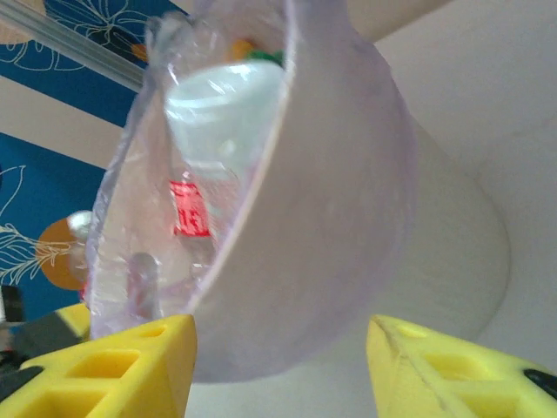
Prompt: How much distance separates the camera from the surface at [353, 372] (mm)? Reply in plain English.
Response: The surface at [353, 372] appears at a camera distance of 403 millimetres.

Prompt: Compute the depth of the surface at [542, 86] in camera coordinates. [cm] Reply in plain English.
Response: Seen from the camera, the surface at [542, 86] lies at a depth of 33.9 centimetres.

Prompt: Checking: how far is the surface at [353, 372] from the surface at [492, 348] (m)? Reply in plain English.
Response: The estimated distance from the surface at [492, 348] to the surface at [353, 372] is 0.158 metres.

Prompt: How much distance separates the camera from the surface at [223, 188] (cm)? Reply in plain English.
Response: Seen from the camera, the surface at [223, 188] lies at a depth of 15.0 centimetres.

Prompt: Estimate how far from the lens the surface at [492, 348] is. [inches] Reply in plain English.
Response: Seen from the camera, the surface at [492, 348] lies at a depth of 12.0 inches.

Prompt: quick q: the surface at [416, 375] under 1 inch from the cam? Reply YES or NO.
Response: NO.

